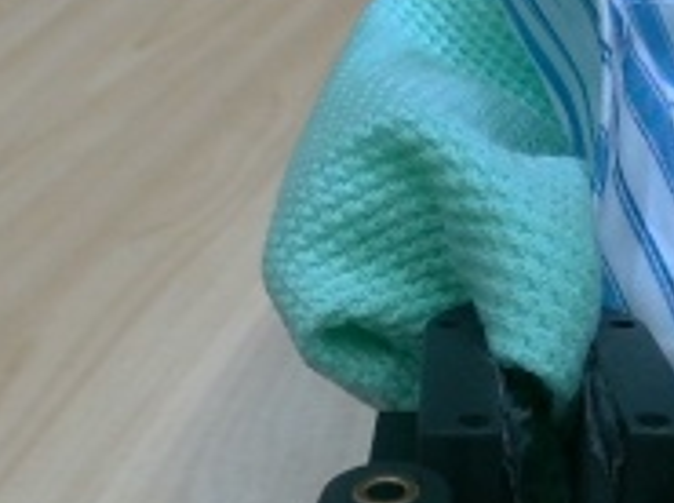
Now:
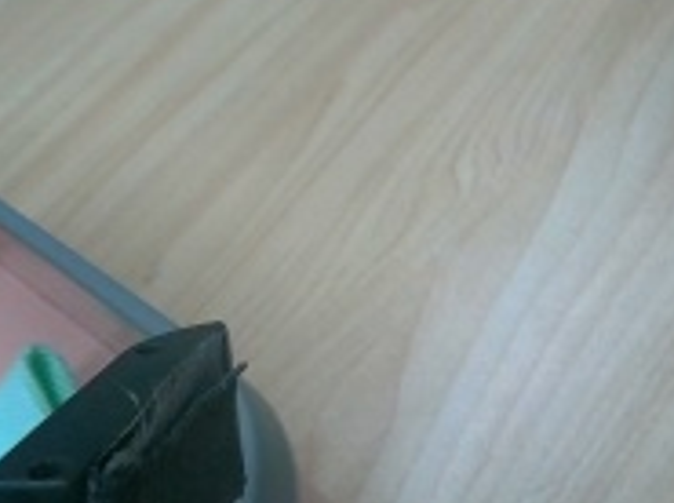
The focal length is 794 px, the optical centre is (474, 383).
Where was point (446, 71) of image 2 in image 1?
[175, 340]
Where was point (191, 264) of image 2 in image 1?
out of view
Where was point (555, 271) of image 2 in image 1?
out of view
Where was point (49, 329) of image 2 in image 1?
out of view
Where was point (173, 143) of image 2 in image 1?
out of view
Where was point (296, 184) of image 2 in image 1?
out of view
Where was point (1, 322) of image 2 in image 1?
out of view
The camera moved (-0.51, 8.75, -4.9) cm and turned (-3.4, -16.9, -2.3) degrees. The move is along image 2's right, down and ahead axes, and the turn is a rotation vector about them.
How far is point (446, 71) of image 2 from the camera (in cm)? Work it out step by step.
In image 1: (175, 340)
Lens distortion: small
Corrected for the turn = (175, 340) rotated by (3.4, 16.9, 2.3) degrees = (424, 290)
Shift in y = 290 − 71 = 219 px
Pixels from centre = 290 − 383 = -93 px
Depth = (focal length × move down − pixels from centre × move ahead) / shift = (794 × 8.75 − (-93) × (-4.9)) / 219 = (6947.5 − 455.7) / 219 = 6491.8 / 219 = 29.6 cm
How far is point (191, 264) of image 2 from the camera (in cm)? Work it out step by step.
In image 1: out of view, so can't triangulate
Depth ≈ 28.3 cm
